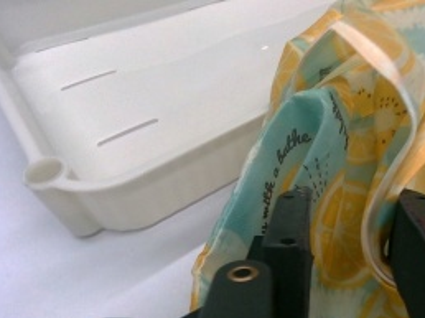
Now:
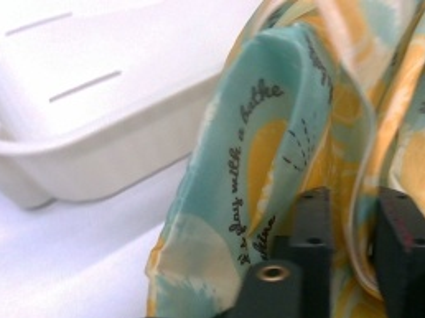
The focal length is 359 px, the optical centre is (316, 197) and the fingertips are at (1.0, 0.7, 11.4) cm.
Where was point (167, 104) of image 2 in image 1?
[201, 150]
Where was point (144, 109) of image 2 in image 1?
[184, 154]
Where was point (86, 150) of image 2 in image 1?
[136, 187]
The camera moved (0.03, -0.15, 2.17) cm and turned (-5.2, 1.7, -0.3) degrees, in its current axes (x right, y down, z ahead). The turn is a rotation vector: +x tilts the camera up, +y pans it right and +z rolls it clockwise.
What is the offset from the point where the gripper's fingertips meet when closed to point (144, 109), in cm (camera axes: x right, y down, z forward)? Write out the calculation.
Match in image 1: (184, 154)
Lens distortion: small
Corrected for the turn = (184, 154) rotated by (5.2, -1.7, 0.3) degrees = (170, 119)
Parallax in x = 170 - 144 = 26 px
Pixels from centre = 170 - 316 = -146 px
Depth = (focal length * move right - pixels from centre * move ahead) / parallax = (359 * 0.03 - (-146) * 2.17) / 26 = (10.77 - (-316.82)) / 26 = 327.59 / 26 = 12.6 cm
Right of the camera = (x - centre x) * depth / focal length = (144 - 316) * 12.6 / 359 = -6.0 cm
Down from the camera = (y - centre y) * depth / focal length = (109 - 197) * 12.6 / 359 = -3.1 cm
From the fingertips = (right, down, depth) - fingertips = (-6.0, -3.1, 12.6) - (1.0, 0.7, 11.4) = (-7.0, -3.8, 1.2) cm
Would closing now pinch that exact spot? no
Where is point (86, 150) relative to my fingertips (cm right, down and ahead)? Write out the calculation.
Match in image 1: (136, 187)
Lens distortion: small
Corrected for the turn = (136, 187) rotated by (5.2, -1.7, 0.3) degrees = (121, 153)
Parallax in x = 121 - 86 = 35 px
Pixels from centre = 121 - 316 = -195 px
Depth = (focal length * move right - pixels from centre * move ahead) / parallax = (359 * 0.03 - (-195) * 2.17) / 35 = (10.77 - (-423.15)) / 35 = 433.92 / 35 = 12.4 cm
Right of the camera = (x - centre x) * depth / focal length = (86 - 316) * 12.4 / 359 = -7.9 cm
Down from the camera = (y - centre y) * depth / focal length = (150 - 197) * 12.4 / 359 = -1.6 cm
From the fingertips = (right, down, depth) - fingertips = (-7.9, -1.6, 12.4) - (1.0, 0.7, 11.4) = (-8.9, -2.3, 1.0) cm
Would closing now pinch that exact spot? no
